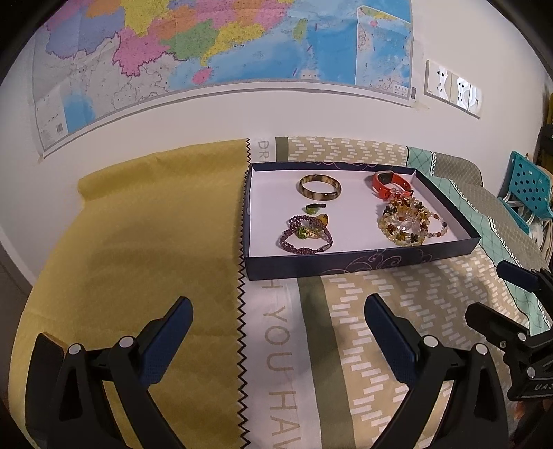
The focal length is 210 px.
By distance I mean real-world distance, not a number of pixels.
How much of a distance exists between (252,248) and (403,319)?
0.160m

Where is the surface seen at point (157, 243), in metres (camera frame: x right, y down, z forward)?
(-0.142, 0.006, 0.222)

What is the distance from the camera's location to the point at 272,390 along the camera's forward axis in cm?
11.8

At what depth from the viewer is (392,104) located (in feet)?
1.063

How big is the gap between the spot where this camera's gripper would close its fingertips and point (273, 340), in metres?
0.045

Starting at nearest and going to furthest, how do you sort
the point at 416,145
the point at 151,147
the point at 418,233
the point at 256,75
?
the point at 418,233 < the point at 256,75 < the point at 151,147 < the point at 416,145

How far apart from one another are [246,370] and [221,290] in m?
0.074

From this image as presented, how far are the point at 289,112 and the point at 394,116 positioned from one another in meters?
0.225

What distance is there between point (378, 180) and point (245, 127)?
0.249 meters

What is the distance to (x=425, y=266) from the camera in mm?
193

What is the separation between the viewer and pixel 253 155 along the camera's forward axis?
36.3 cm

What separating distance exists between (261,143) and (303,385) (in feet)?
1.183

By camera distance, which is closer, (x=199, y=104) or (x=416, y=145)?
(x=199, y=104)

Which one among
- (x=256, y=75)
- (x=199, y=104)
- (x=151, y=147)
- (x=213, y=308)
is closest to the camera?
(x=213, y=308)

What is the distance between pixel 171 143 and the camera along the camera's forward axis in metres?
0.345

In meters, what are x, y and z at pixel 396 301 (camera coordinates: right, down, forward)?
(0.109, 0.057, 0.167)

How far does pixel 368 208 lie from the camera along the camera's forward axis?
265 millimetres

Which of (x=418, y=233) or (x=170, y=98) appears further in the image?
(x=170, y=98)

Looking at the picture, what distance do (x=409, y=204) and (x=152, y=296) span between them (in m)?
0.320

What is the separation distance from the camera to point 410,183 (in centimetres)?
32.5

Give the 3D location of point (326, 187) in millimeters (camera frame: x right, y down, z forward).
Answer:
(73, -76, 302)

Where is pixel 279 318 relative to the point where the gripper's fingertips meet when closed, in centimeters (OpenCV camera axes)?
(0.2, 2.9, 3.0)

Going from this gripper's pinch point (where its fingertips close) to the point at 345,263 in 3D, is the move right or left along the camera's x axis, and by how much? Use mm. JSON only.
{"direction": "right", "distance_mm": 60}

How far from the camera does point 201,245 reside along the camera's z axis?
0.724ft

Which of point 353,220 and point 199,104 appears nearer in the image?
point 353,220

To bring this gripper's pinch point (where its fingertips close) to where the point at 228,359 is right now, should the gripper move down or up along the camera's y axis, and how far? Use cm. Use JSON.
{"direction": "down", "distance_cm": 5.4}

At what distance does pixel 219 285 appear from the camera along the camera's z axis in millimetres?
183
